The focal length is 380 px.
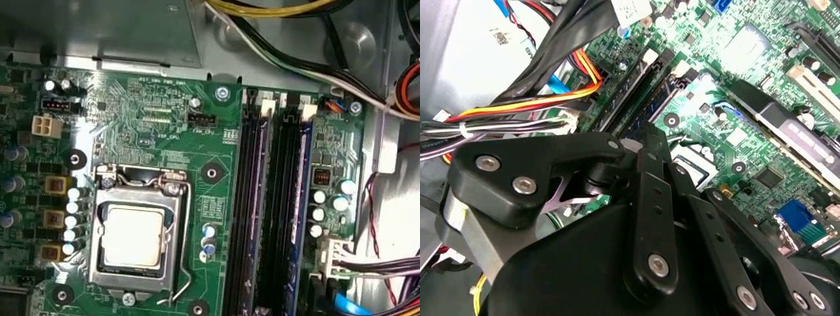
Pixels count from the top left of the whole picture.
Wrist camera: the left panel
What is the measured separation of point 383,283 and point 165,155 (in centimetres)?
14.3

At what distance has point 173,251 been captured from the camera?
0.200 m

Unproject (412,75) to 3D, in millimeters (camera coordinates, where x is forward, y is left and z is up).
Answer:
(175, -95, 39)

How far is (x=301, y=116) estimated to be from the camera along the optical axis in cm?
19.2

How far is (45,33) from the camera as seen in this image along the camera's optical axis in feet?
0.625

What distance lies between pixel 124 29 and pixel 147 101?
0.151 ft

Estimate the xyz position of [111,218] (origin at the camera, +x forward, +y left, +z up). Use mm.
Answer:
(202, 52, -32)

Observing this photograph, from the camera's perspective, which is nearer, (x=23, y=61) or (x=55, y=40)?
(x=55, y=40)

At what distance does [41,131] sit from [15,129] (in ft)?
0.076

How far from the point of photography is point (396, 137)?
8.17 inches

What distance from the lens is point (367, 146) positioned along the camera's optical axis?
211 millimetres

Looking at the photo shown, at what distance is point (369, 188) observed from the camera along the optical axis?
21.0 cm

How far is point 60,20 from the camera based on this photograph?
0.561 feet

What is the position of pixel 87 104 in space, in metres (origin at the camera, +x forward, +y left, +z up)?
(0.212, 0.067, 0.029)

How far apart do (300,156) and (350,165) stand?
0.035m

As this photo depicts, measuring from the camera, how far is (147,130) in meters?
0.210

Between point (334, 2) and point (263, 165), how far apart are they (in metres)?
0.082

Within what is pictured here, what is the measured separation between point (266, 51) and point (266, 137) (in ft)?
0.152

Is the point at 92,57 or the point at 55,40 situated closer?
the point at 55,40

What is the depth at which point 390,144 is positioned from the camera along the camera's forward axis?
20.8 centimetres
